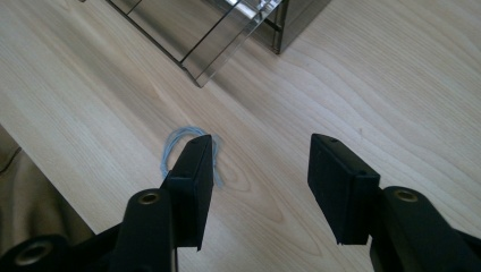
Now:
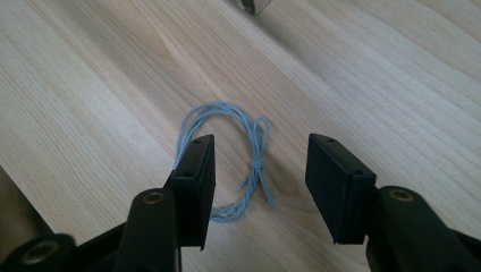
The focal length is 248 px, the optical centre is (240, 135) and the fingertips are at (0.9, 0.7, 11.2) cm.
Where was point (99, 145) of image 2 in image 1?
[111, 155]
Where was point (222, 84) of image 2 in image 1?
[192, 115]
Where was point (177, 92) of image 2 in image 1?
[163, 120]
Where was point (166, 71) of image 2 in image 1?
[156, 108]
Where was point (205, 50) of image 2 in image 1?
[181, 95]
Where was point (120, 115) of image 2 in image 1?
[126, 134]
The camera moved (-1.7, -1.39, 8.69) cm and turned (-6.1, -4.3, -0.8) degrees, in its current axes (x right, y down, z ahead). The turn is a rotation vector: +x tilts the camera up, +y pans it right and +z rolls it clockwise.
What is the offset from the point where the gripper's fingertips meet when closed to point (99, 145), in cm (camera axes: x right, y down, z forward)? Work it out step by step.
In image 1: (111, 155)
Lens distortion: small
With the camera's turn undone = (111, 155) rotated by (6.1, 4.3, 0.8) degrees = (134, 127)
Disparity in x = 134 − 99 = 35 px
Pixels from centre = 134 − 240 = -106 px
Depth = (focal length × move right − pixels from centre × move ahead) ÷ disparity = (248 × (-1.7) − (-106) × 8.69) ÷ 35 = (-421.6 − (-921.14)) ÷ 35 = 499.54 ÷ 35 = 14.3 cm
Right of the camera = (x − centre x) × depth ÷ focal length = (99 − 240) × 14.3 ÷ 248 = -8.1 cm
Down from the camera = (y − centre y) × depth ÷ focal length = (145 − 135) × 14.3 ÷ 248 = 0.6 cm
Offset = (right, down, depth) − fingertips = (-8.1, 0.6, 14.3) − (0.9, 0.7, 11.2) = (-9.0, -0.1, 3.1) cm
Is that point where the fingertips would close? no
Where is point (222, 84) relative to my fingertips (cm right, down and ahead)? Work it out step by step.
In image 1: (192, 115)
Lens distortion: small, but there's too little parallax to triangulate reliably
Depth by eye ≈ 13.8 cm
Right of the camera = (x − centre x) × depth ÷ focal length = (222 − 240) × 13.8 ÷ 248 = -1.0 cm
Down from the camera = (y − centre y) × depth ÷ focal length = (84 − 135) × 13.8 ÷ 248 = -2.8 cm
Offset = (right, down, depth) − fingertips = (-1.0, -2.8, 13.8) − (0.9, 0.7, 11.2) = (-1.9, -3.5, 2.6) cm
Is that point where the fingertips would close? no
